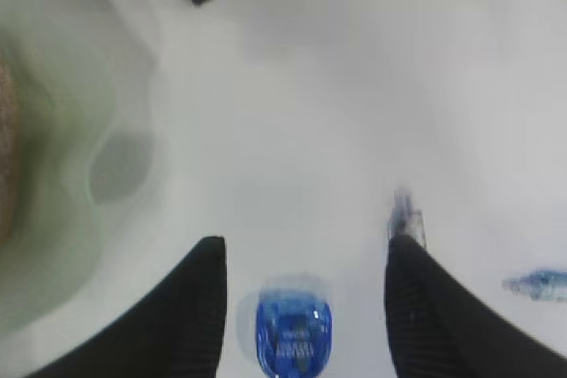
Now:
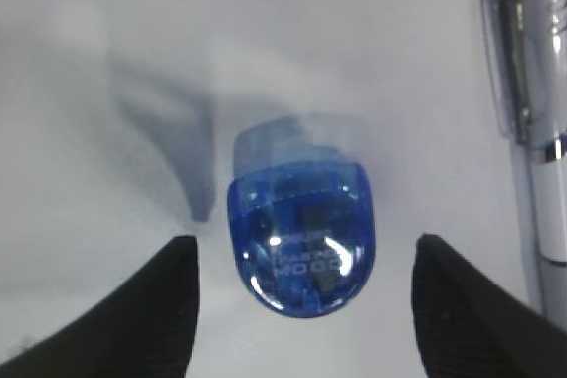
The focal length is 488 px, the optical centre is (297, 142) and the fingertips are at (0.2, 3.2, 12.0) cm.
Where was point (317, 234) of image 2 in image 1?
[301, 333]
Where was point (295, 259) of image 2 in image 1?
[289, 346]
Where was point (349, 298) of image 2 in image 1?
out of view
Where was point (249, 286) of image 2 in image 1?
[261, 362]
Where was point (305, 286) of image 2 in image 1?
[292, 366]
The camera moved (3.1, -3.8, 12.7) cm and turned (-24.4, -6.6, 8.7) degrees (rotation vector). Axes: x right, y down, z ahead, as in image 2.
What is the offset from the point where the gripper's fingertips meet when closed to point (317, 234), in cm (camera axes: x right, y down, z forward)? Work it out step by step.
Match in image 1: (301, 333)
Lens distortion: small
With the camera's turn undone = (301, 333) rotated by (24.4, 6.6, -8.7) degrees = (368, 111)
Parallax in y = 111 - 234 = -123 px
Pixels from centre = 111 - 142 = -31 px
Depth = (focal length × move down - pixels from centre × move ahead) / parallax = (488 × (-3.8) - (-31) × 12.7) / (-123) = (-1854.4 - (-393.7)) / (-123) = -1460.7 / (-123) = 11.9 cm
Right of the camera = (x - centre x) × depth / focal length = (317 - 297) × 11.9 / 488 = 0.5 cm
Down from the camera = (y - centre y) × depth / focal length = (234 - 142) × 11.9 / 488 = 2.2 cm
Offset = (right, down, depth) - fingertips = (0.5, 2.2, 11.9) - (0.2, 3.2, 12.0) = (0.3, -1.0, -0.1) cm
Between the fingers? yes
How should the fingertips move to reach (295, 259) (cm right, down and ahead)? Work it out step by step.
Match in image 1: (289, 346)
Lens distortion: small
With the camera's turn undone = (289, 346) rotated by (24.4, 6.6, -8.7) degrees = (358, 123)
Parallax in y = 123 - 259 = -136 px
Pixels from centre = 123 - 142 = -19 px
Depth = (focal length × move down - pixels from centre × move ahead) / parallax = (488 × (-3.8) - (-19) × 12.7) / (-136) = (-1854.4 - (-241.3)) / (-136) = -1613.1 / (-136) = 11.9 cm
Right of the camera = (x - centre x) × depth / focal length = (295 - 297) × 11.9 / 488 = 0.0 cm
Down from the camera = (y - centre y) × depth / focal length = (259 - 142) × 11.9 / 488 = 2.9 cm
Offset = (right, down, depth) - fingertips = (0.0, 2.9, 11.9) - (0.2, 3.2, 12.0) = (-0.2, -0.3, -0.1) cm
Between the fingers? yes
